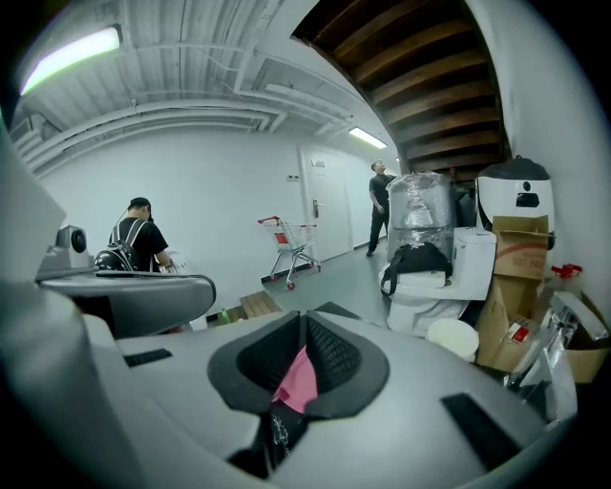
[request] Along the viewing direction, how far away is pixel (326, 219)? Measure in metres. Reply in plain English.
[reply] Pixel (326, 219) has a depth from the camera of 2.516 m.
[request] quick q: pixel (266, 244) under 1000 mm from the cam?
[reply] nope
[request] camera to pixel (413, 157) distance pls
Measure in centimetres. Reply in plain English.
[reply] Pixel (413, 157) lies at roughly 138.3 cm from the camera.
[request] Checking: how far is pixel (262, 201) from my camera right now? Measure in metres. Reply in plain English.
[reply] In this image, the depth of pixel (262, 201) is roughly 1.871 m.
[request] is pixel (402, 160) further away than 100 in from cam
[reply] nope
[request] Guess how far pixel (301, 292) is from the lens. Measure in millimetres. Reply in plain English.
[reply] The depth of pixel (301, 292) is 1620 mm.
